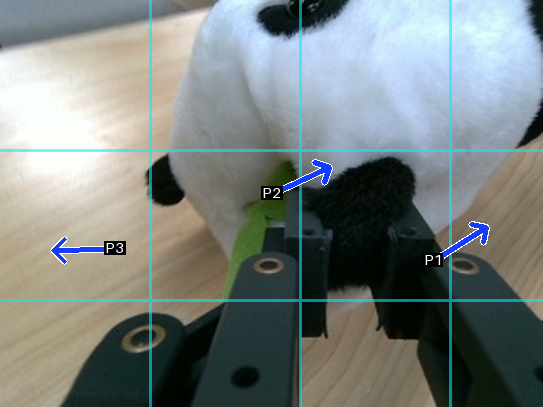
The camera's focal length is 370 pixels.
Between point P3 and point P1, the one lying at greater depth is point P1.
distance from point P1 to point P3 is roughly 25.7 centimetres
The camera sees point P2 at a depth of 9.4 centimetres.
